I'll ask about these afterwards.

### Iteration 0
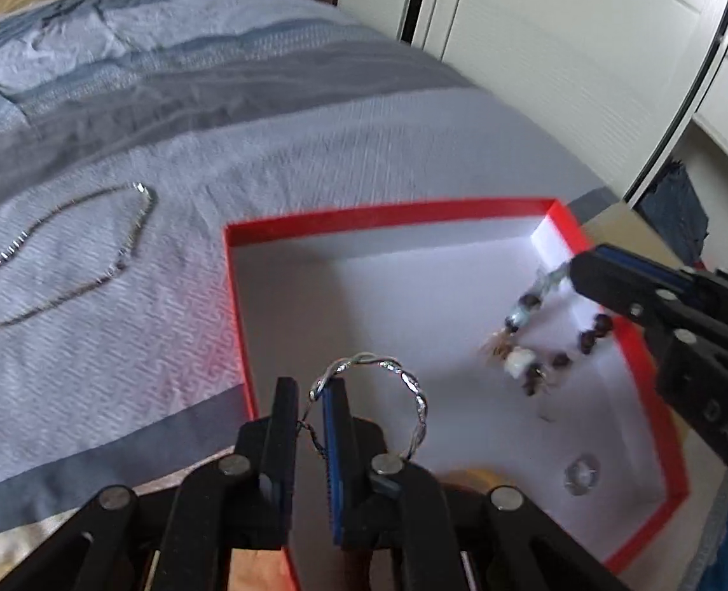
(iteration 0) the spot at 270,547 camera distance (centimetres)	6.4

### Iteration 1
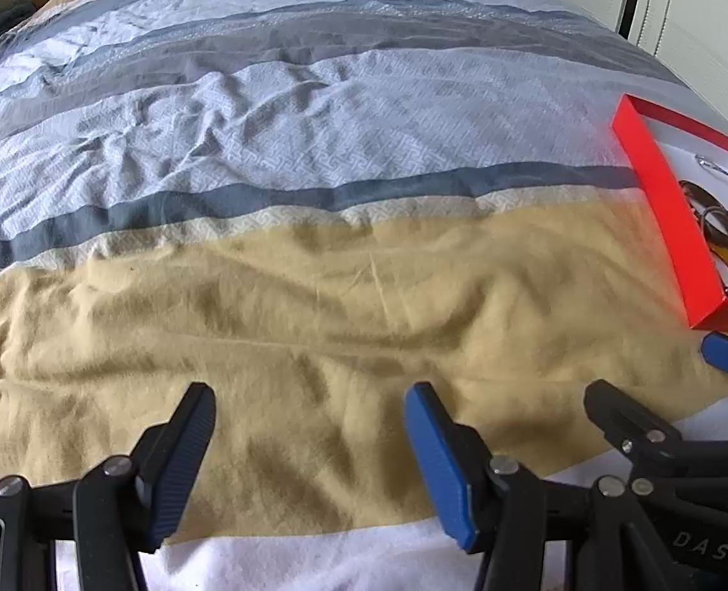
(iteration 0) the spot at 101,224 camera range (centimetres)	18.6
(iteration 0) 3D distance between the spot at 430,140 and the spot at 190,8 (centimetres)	53.1
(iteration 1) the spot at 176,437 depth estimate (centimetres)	8.4
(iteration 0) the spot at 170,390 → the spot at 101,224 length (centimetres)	11.3
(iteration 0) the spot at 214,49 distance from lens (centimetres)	36.7
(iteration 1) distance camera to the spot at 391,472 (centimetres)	14.0
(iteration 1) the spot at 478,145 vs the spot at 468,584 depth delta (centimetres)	14.3
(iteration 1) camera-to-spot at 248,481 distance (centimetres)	12.9
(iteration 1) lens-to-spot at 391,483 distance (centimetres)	13.8
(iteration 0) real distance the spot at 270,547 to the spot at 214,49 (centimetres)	48.0
